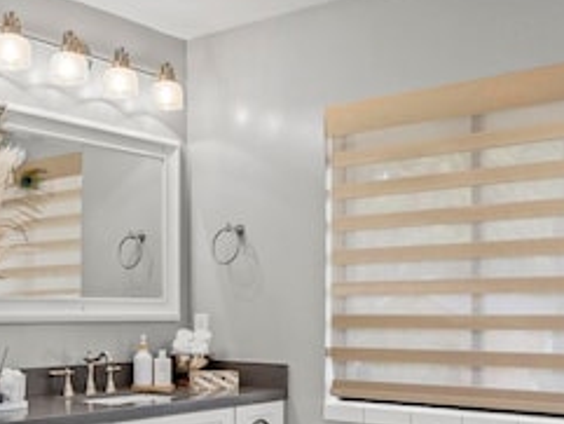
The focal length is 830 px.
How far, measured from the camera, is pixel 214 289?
3992 mm

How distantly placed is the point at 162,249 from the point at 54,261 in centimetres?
64

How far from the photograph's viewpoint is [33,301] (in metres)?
3.38

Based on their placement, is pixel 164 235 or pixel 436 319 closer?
pixel 436 319

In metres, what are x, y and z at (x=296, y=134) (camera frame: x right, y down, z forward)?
(0.06, -0.34, 3.81)

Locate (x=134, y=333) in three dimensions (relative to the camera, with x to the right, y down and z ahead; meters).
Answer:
(-0.69, 0.57, 3.84)

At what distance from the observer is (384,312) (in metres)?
3.47

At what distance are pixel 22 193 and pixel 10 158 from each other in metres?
0.41

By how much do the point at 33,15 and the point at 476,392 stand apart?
2368 millimetres

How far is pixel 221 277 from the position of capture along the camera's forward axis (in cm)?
397

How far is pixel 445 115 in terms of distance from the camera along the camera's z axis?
11.1 feet

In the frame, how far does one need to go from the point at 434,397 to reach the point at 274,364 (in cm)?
79

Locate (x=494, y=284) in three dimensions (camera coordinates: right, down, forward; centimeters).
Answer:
(81, 28, 316)

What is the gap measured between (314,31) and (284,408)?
1683 millimetres

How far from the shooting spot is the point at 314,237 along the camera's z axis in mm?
3686

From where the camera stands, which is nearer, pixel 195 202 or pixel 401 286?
pixel 401 286

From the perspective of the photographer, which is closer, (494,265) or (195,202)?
(494,265)

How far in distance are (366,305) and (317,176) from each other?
0.61 metres

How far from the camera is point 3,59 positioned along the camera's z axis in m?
3.30

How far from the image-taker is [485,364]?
3153 mm

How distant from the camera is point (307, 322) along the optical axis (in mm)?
3666
